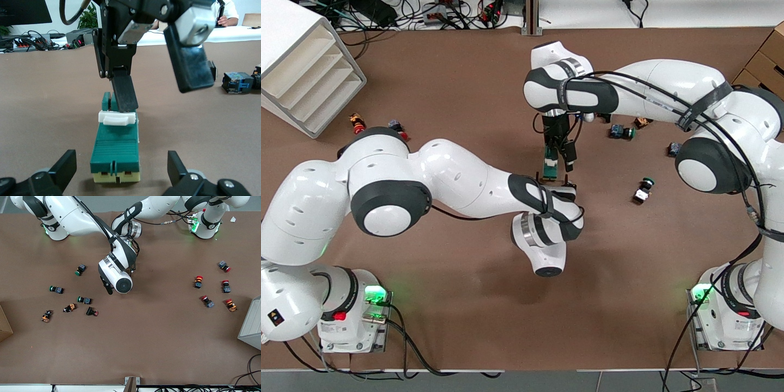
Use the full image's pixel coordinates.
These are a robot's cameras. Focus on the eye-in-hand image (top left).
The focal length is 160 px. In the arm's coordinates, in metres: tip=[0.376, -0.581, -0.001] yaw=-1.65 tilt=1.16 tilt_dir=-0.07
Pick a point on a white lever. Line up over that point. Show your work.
White lever: pixel (117, 117)
Going straight down, the gripper lands at: (121, 159)
Offset right in the image ≈ -0.004 m
Offset up in the image ≈ 0.024 m
Image right, in the arm's axes = (cos(yaw), sin(yaw)) = (cos(-1.65), sin(-1.65)) = (-0.079, -0.997)
Image up, in the arm's axes = (-sin(yaw), cos(yaw)) = (0.997, -0.079)
Move = offset right × image right + offset up × image up = -0.004 × (-0.079, -0.997) + 0.024 × (0.997, -0.079) = (0.024, 0.002) m
Goal = tip + move = (0.376, -0.581) + (0.024, 0.002) = (0.400, -0.579) m
Length of the move = √(0.024² + 0.002²) = 0.024 m
Already lined up (within 0.02 m)? 0.024 ≥ 0.02, so no
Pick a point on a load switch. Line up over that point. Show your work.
Load switch: pixel (116, 143)
Going straight down, the gripper lands at: (121, 159)
Offset right in the image ≈ -0.004 m
Offset up in the image ≈ 0.001 m
Image right, in the arm's axes = (cos(yaw), sin(yaw)) = (cos(-1.65), sin(-1.65)) = (-0.079, -0.997)
Image up, in the arm's axes = (-sin(yaw), cos(yaw)) = (0.997, -0.079)
Move = offset right × image right + offset up × image up = -0.004 × (-0.079, -0.997) + 0.001 × (0.997, -0.079) = (0.001, 0.004) m
Goal = tip + move = (0.376, -0.581) + (0.001, 0.004) = (0.377, -0.577) m
Length of the move = √(0.001² + 0.004²) = 0.004 m
Already lined up (within 0.02 m)? 0.004 < 0.02, so yes
